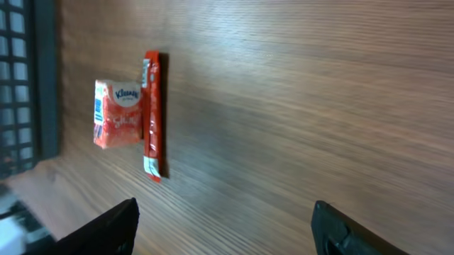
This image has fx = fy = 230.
gripper has to go right for the long red stick packet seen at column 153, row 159? Answer yes or no.
No.
Depth reading at the long red stick packet?
Approx. 27.4 cm.
